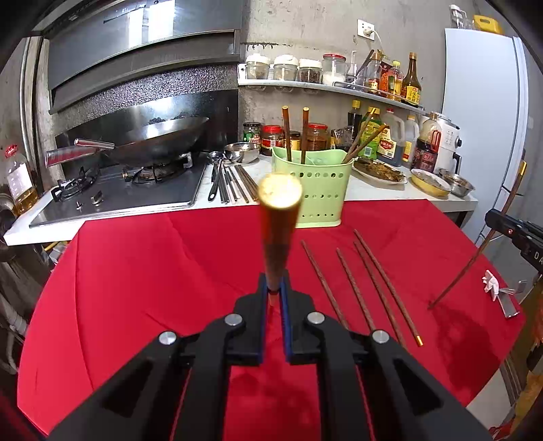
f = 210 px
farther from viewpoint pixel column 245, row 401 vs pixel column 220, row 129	Pixel column 220, row 129.
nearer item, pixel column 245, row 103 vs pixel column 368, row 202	Pixel column 368, row 202.
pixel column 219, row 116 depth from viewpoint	701 millimeters.
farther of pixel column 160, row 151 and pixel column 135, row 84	Pixel column 135, row 84.
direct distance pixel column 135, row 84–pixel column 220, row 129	423 millimeters.
